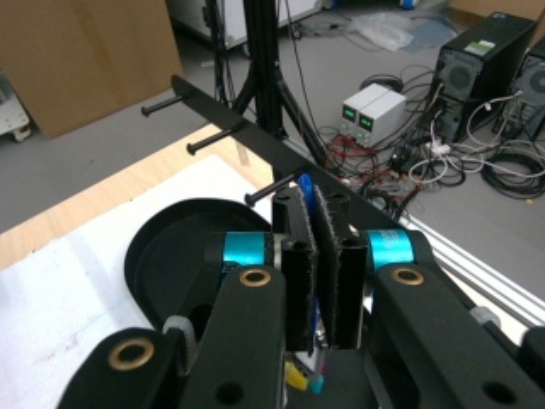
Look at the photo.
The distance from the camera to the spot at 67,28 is one hundred fifty-two centimetres.
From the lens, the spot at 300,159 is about twenty-three centimetres away.
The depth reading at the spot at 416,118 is one hundred fifty-five centimetres.
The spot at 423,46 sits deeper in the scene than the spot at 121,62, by thirty-seven centimetres.
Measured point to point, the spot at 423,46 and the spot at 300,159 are two hundred twenty-five centimetres apart.
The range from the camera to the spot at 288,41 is two hundred thirty centimetres.
